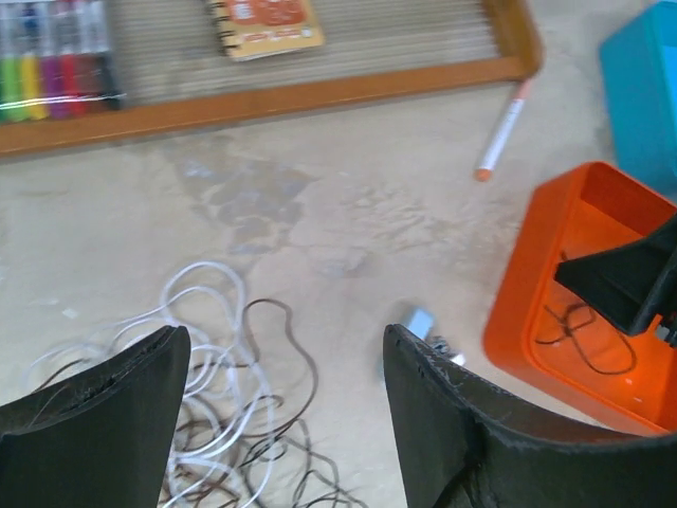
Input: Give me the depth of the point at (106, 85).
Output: 31 centimeters
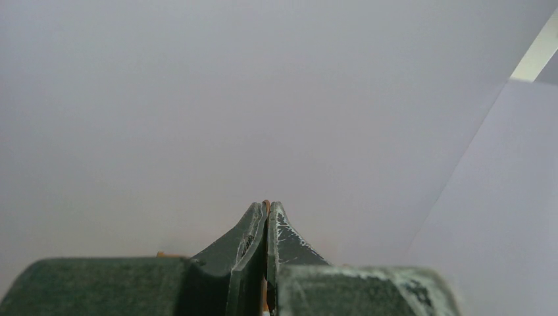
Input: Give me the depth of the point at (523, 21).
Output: 70 centimeters
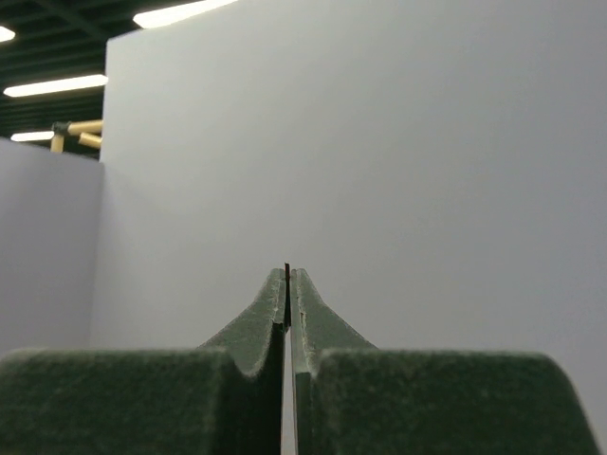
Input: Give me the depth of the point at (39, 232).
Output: 78 centimeters
